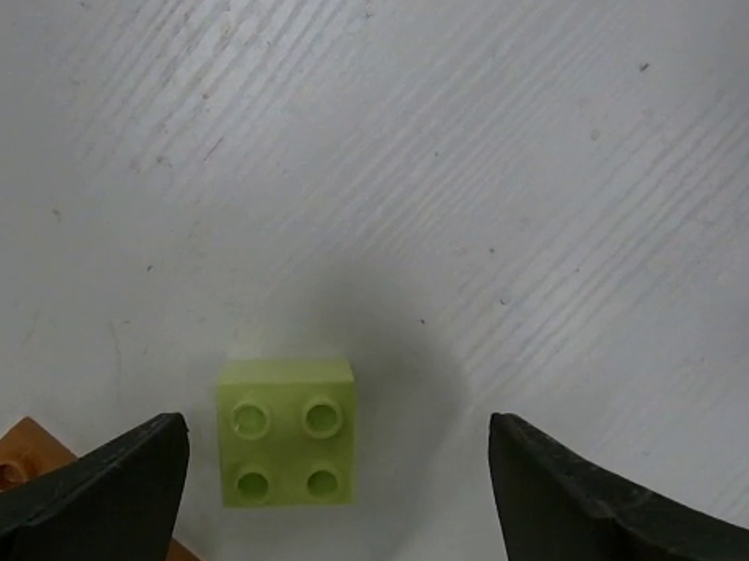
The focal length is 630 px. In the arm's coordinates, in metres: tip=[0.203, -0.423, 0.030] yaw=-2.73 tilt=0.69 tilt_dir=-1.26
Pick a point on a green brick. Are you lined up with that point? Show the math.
Green brick: at (286, 413)
Going straight down, the gripper lands at: (333, 427)
Error right in the image ≈ -0.011 m
Error up in the image ≈ 0.005 m
Image right, in the arm's axes = (cos(yaw), sin(yaw)) = (cos(-2.73), sin(-2.73)) = (-0.916, -0.400)
Image up, in the arm's axes = (-sin(yaw), cos(yaw)) = (0.400, -0.916)
Move = error right × image right + error up × image up = -0.011 × (-0.916, -0.400) + 0.005 × (0.400, -0.916) = (0.012, 0.000) m
Goal = tip + move = (0.203, -0.423) + (0.012, 0.000) = (0.215, -0.423) m
Length of the move = √(0.012² + 0.000²) = 0.012 m
Lined up (within 0.02 m)? 0.012 < 0.02, so yes
